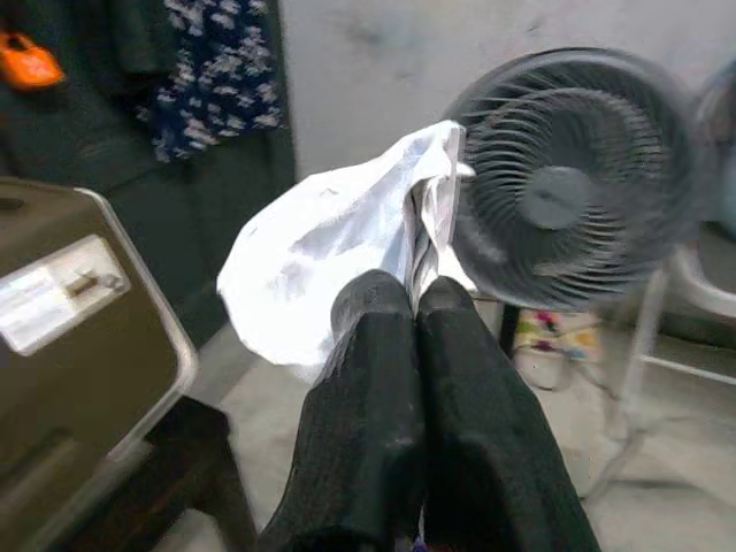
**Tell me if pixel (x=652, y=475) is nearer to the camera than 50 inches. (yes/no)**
yes

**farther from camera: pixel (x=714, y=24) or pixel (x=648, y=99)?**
pixel (x=714, y=24)

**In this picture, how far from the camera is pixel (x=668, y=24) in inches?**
approx. 36.9 inches

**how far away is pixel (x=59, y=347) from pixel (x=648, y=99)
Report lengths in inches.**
approx. 20.7 inches

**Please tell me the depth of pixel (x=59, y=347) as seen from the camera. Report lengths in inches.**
approx. 13.7 inches

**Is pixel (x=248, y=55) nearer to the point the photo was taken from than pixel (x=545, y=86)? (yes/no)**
no

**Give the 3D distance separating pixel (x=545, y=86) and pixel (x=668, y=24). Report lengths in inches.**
approx. 29.8 inches

